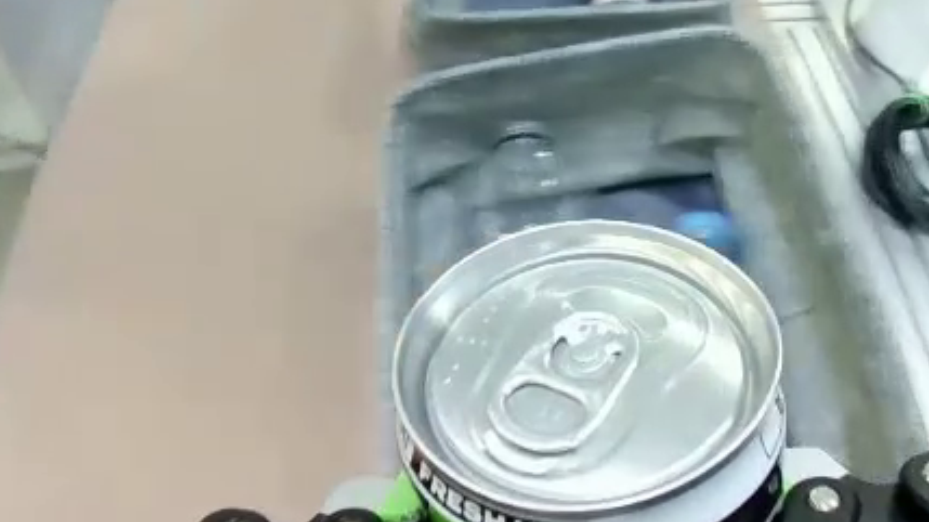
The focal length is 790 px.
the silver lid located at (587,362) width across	2.2 in
